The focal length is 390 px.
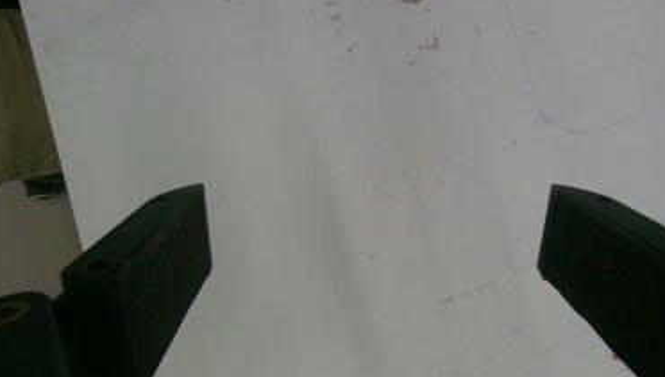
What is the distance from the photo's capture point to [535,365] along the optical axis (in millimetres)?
248

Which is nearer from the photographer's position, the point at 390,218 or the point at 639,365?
the point at 639,365

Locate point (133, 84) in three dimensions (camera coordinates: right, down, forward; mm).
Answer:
(-122, -63, 236)

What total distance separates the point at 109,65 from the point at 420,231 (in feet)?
0.714

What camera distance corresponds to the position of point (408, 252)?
0.804ft

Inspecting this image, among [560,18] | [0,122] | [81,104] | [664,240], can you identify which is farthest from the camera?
[0,122]

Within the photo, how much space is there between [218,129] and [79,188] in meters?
0.089

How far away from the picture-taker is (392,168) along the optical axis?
24.7cm

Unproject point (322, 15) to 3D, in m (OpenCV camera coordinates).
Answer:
(-0.006, -0.111, 0.247)

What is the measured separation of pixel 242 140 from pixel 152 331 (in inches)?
7.04

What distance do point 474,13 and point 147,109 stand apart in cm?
22.0

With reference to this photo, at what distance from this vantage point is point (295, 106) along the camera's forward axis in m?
0.243

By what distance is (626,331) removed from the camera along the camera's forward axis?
7.3 cm

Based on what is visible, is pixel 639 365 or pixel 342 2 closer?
pixel 639 365

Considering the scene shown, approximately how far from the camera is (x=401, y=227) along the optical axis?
0.245m

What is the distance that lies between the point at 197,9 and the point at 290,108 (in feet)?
0.278

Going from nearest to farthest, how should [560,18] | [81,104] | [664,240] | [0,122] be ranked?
[664,240] < [81,104] < [560,18] < [0,122]

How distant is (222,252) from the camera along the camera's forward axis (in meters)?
0.236

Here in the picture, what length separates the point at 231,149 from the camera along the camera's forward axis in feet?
0.785

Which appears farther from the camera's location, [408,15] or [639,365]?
[408,15]

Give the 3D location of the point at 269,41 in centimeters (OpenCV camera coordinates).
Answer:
(-4.0, -9.3, 24.4)

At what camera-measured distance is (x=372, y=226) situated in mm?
244

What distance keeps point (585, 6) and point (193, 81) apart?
0.881 feet
